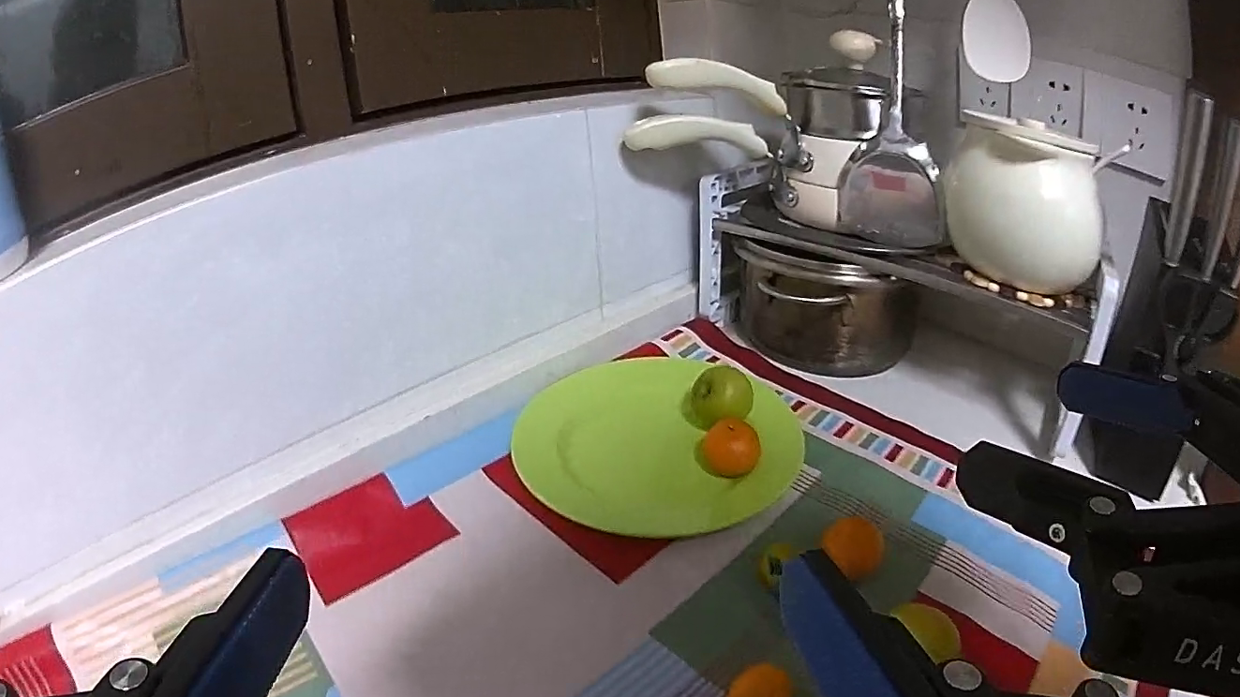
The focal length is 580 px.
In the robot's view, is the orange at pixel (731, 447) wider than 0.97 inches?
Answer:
yes
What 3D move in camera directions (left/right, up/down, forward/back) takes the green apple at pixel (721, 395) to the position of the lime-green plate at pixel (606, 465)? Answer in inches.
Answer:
3.4 inches to the left, 2.0 inches down, 0.2 inches forward
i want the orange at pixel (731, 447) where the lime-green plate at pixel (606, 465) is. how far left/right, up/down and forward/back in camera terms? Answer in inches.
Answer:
3.3 inches to the left, 0.6 inches down, 1.6 inches forward
